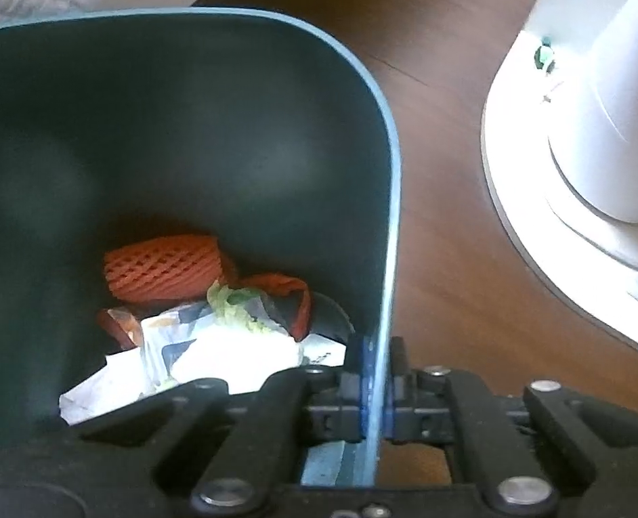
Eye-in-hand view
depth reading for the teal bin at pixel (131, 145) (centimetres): 18
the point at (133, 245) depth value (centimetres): 24
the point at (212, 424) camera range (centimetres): 9
